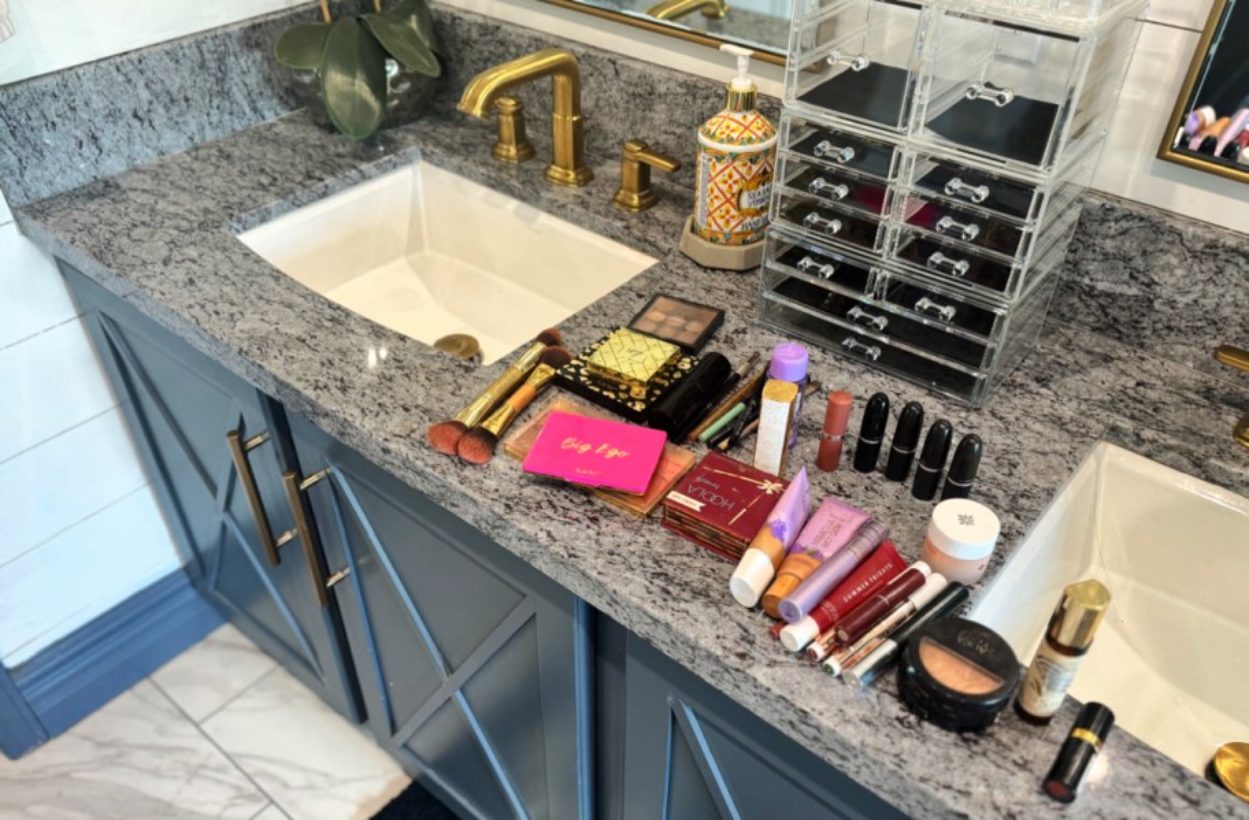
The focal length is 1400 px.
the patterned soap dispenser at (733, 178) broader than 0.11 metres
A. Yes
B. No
B
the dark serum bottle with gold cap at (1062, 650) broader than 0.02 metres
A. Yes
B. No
A
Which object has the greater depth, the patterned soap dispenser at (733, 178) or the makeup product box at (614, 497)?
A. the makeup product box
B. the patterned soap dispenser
B
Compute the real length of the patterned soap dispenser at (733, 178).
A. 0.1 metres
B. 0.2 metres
B
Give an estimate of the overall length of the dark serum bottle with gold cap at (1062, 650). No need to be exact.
0.1 metres
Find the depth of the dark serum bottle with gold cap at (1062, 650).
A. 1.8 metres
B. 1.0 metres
B
